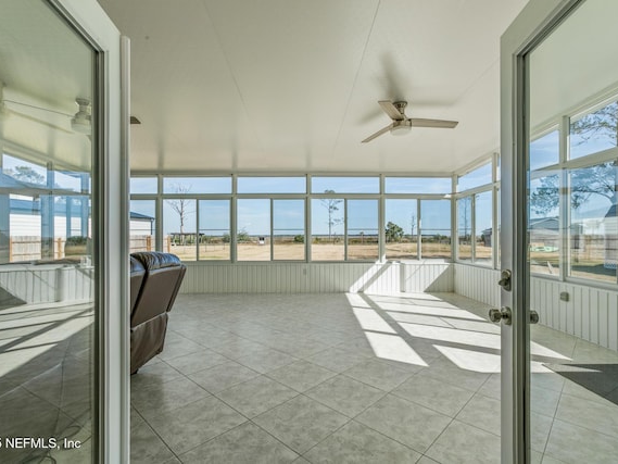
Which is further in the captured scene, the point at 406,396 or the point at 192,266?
the point at 192,266

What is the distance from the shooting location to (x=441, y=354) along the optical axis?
315 cm

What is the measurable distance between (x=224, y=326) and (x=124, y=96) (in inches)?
142

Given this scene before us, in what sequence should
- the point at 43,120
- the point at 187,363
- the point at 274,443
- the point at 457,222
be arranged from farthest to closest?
the point at 457,222, the point at 187,363, the point at 274,443, the point at 43,120

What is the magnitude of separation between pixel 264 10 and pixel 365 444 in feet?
9.38

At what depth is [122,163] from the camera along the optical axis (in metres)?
1.20

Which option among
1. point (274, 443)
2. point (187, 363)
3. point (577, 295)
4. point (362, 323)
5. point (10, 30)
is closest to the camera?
point (10, 30)

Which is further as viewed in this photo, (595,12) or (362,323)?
(362,323)

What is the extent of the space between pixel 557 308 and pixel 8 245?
6.39 feet

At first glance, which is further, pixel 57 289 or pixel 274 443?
pixel 274 443

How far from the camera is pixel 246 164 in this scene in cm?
612

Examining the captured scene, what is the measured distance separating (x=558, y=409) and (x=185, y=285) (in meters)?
6.64

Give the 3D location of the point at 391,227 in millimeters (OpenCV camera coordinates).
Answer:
(1920, -98, 6819)

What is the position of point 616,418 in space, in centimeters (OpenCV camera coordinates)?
(99, 60, 95)

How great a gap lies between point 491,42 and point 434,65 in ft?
1.41

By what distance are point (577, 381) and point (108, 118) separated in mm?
2060

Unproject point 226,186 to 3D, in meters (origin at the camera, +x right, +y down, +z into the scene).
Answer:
(-1.89, -1.05, 6.76)

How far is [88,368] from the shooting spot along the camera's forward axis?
109 centimetres

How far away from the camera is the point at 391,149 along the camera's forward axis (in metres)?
5.03

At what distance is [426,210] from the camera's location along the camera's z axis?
22.3ft

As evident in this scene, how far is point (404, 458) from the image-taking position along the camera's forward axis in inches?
66.7

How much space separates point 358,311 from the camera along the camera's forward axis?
16.5 feet

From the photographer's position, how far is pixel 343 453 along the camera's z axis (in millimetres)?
1727
